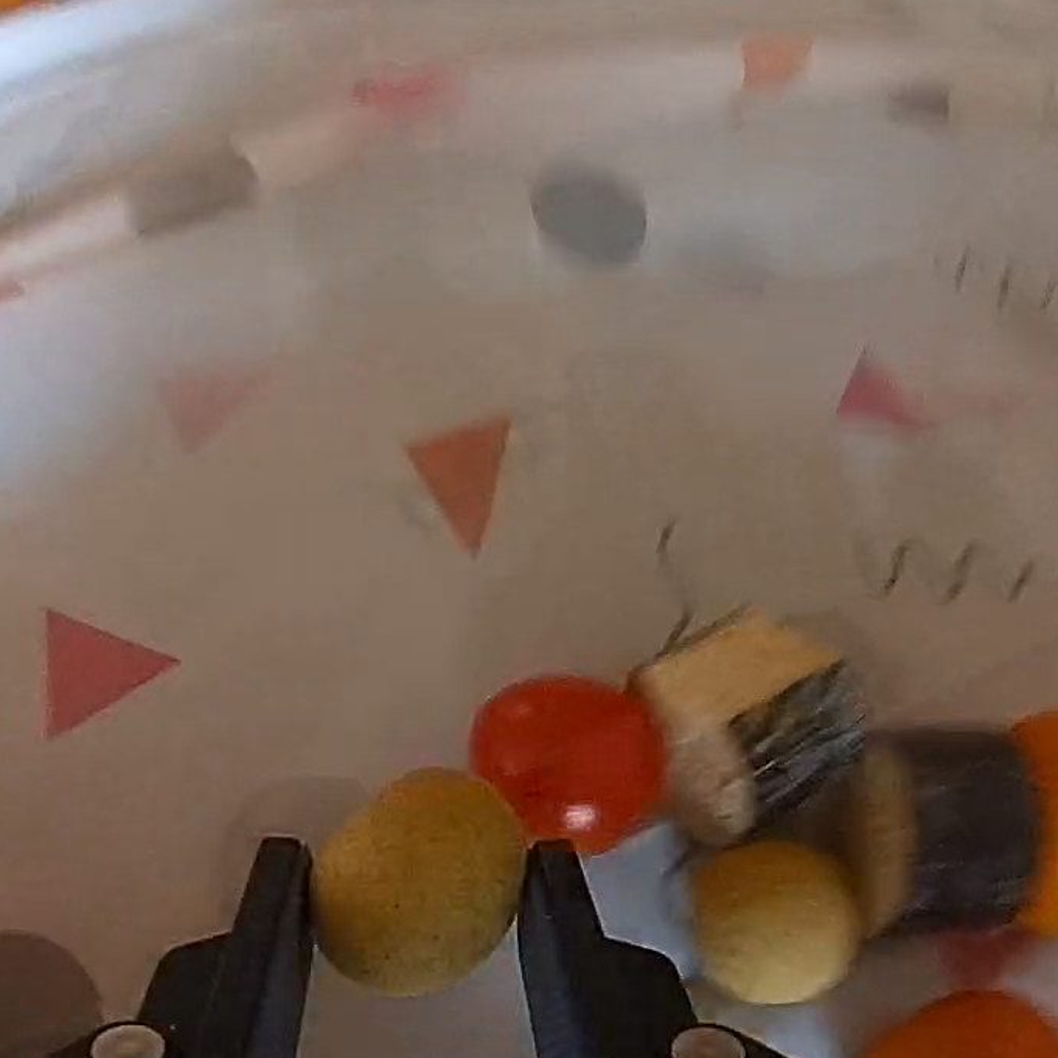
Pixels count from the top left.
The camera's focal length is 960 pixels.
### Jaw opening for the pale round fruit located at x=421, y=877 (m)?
0.030 m.

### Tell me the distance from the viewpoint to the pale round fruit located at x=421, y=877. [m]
0.110 m.

